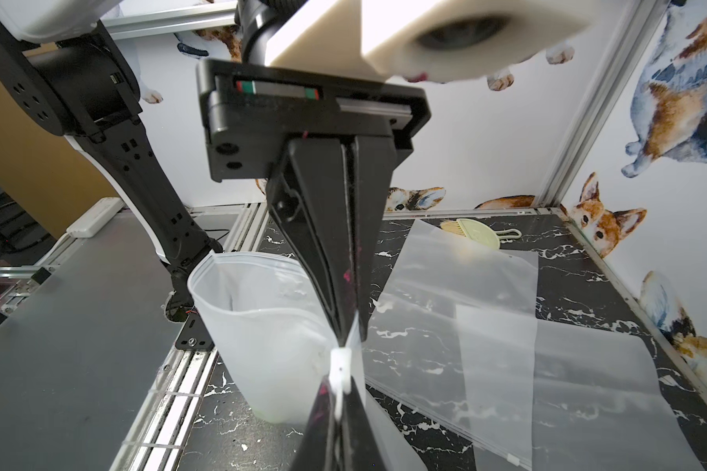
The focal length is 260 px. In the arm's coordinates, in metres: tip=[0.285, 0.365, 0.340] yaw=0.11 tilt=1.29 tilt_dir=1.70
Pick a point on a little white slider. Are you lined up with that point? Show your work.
Little white slider: at (340, 366)
Going straight down, the gripper lands: below the picture
Gap right in the picture ≈ 0.000 m
Gap up in the picture ≈ 0.004 m
Picture right, in the arm's axes = (cos(yaw), sin(yaw)) = (cos(0.11), sin(0.11)) = (0.994, 0.110)
Picture up, in the arm's axes = (-sin(yaw), cos(yaw)) = (-0.110, 0.994)
Move = gap right × picture right + gap up × picture up = 0.000 × (0.994, 0.110) + 0.004 × (-0.110, 0.994) = (0.000, 0.004) m
New position = tip + move = (0.285, 0.365) + (0.000, 0.004) = (0.285, 0.369) m
Length of the move = √(0.000² + 0.004²) = 0.004 m
Lined up (within 0.02 m)? 0.004 < 0.02, so yes
